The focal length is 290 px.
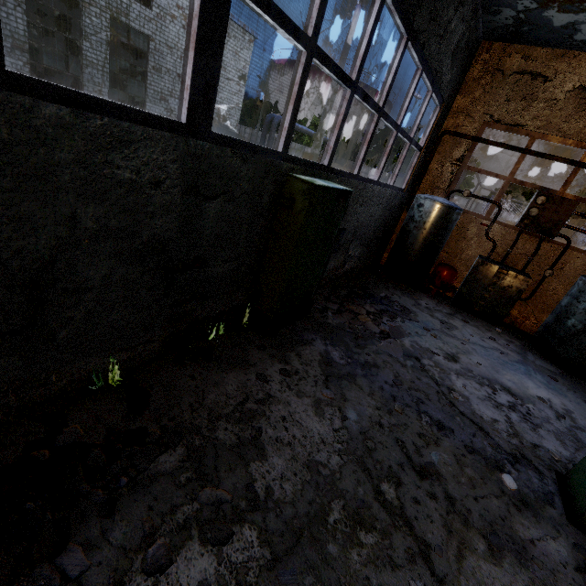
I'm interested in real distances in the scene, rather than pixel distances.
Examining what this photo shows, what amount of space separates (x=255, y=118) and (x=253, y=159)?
5599 cm

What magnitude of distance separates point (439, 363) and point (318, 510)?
408 centimetres

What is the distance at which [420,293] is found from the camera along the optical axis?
367 inches

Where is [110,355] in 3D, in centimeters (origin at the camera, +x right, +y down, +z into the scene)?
(-191, 66, 307)

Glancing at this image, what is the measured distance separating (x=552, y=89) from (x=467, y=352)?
24.1ft

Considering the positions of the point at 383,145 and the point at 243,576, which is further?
the point at 383,145

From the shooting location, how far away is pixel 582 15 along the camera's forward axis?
20.0 feet

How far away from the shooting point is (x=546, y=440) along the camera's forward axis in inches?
181

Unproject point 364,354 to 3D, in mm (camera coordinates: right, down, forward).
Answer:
(1284, 1104, 5234)

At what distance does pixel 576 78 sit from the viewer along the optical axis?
738 centimetres

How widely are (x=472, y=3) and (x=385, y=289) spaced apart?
6.68 m

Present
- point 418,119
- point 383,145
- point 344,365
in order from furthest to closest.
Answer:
point 383,145, point 418,119, point 344,365

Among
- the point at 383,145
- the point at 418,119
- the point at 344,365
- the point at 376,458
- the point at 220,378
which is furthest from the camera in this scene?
the point at 383,145

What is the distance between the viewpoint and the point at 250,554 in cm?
227

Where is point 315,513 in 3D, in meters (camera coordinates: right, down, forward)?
(0.20, 2.01, 2.67)

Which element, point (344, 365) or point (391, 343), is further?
point (391, 343)

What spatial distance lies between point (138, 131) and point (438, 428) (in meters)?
4.89

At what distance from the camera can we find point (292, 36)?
3.05 metres

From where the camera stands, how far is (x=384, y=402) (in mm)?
4273

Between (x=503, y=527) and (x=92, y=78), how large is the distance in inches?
1152

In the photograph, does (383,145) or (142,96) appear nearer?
(142,96)

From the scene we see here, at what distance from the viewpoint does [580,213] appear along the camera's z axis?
7.70 m

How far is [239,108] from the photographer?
101ft
